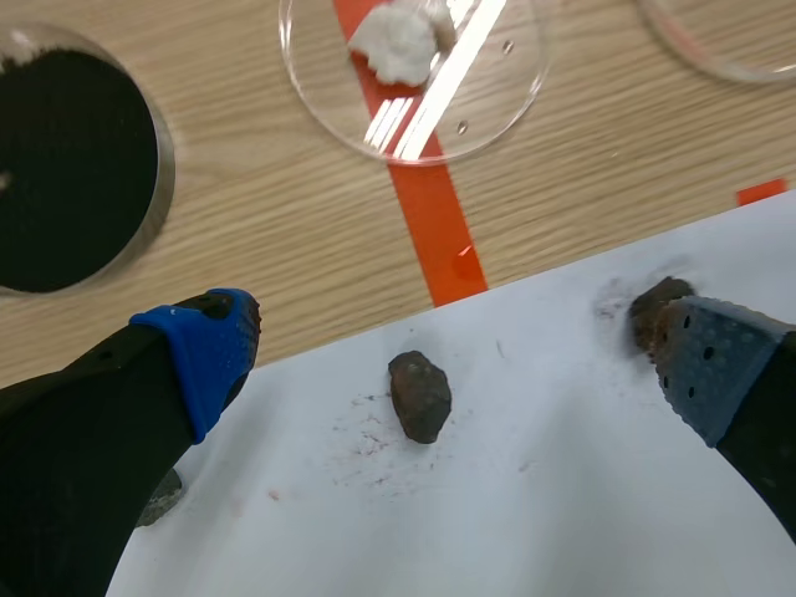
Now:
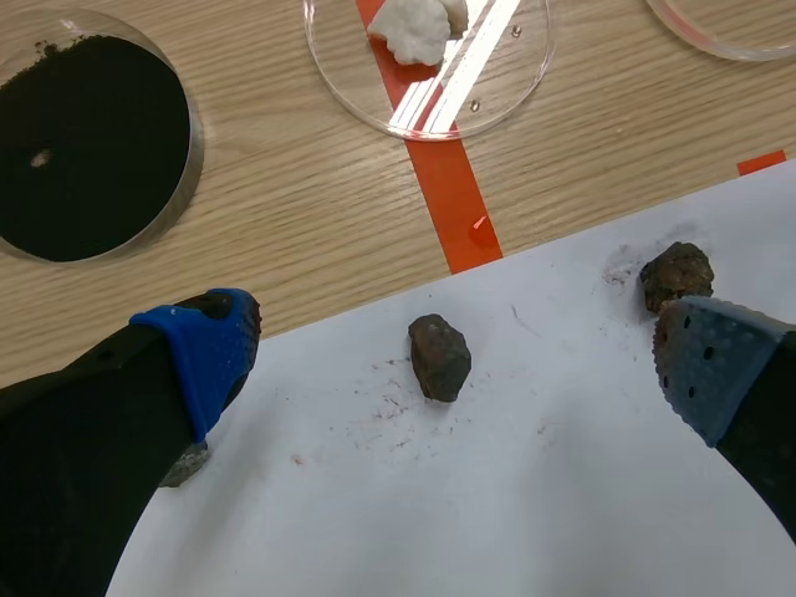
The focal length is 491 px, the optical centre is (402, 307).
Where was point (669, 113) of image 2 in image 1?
[667, 138]
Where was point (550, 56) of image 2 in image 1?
[543, 74]
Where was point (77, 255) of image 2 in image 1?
[43, 286]
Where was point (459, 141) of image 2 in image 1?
[445, 166]
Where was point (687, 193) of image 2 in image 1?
[682, 223]
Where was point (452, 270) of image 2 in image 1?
[434, 303]
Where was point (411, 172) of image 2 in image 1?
[393, 198]
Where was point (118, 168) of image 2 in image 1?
[84, 193]
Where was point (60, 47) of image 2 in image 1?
[19, 61]
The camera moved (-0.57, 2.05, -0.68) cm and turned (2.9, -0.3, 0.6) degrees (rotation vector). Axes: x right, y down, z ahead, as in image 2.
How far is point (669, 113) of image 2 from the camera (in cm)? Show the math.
Same point in image 1: (667, 138)
Lens distortion: small
With the camera's turn undone = (667, 138) rotated by (-2.9, 0.3, -0.6) degrees = (664, 162)
Shift in y = 162 - 113 = 49 px
Pixels from centre = 162 - 307 = -145 px
Depth = (focal length · move down - pixels from centre · move ahead) / shift = (491 · 2.05 - (-145) · (-0.68)) / 49 = (1006.55 - 98.6) / 49 = 907.95 / 49 = 18.5 cm
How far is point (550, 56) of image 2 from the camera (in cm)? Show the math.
Same point in image 1: (543, 74)
Lens distortion: small
With the camera's turn undone = (543, 74) rotated by (-2.9, 0.3, -0.6) degrees = (540, 102)
Shift in y = 102 - 56 = 46 px
Pixels from centre = 102 - 307 = -205 px
Depth = (focal length · move down - pixels from centre · move ahead) / shift = (491 · 2.05 - (-205) · (-0.68)) / 46 = (1006.55 - 139.4) / 46 = 867.15 / 46 = 18.9 cm
